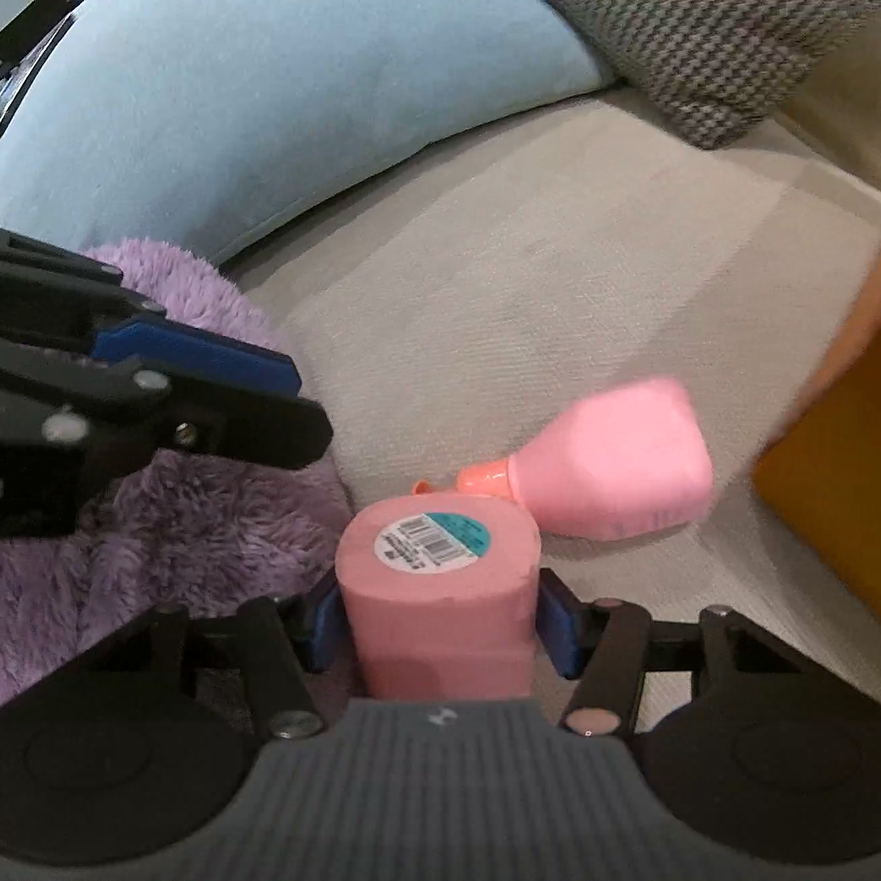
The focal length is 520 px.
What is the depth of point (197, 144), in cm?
16.1
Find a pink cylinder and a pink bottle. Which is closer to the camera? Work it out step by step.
Pink cylinder: at (437, 576), depth ≈ 9.9 cm
Pink bottle: at (621, 466), depth ≈ 12.4 cm
Compare the depths: 9.9 < 12.4
Closer to the camera: pink cylinder
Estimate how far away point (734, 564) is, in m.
0.123
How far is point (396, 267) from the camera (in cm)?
19.3
